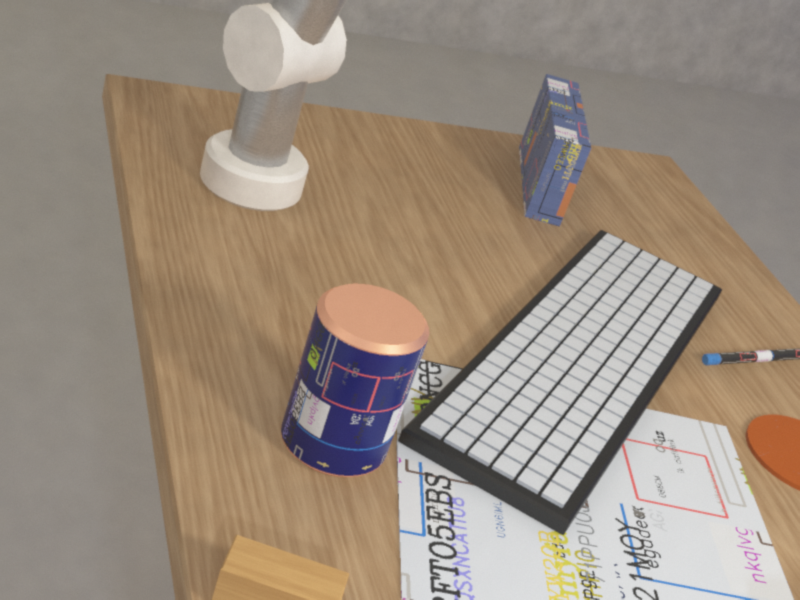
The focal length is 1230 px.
the keyboard located at (565, 380) distance from viewpoint	37 inches
the can located at (353, 379) distance from lens	30 inches
closest between the box located at (553, 150) and the surface at (419, 436)	the surface at (419, 436)
range to the surface at (226, 502)	30 inches
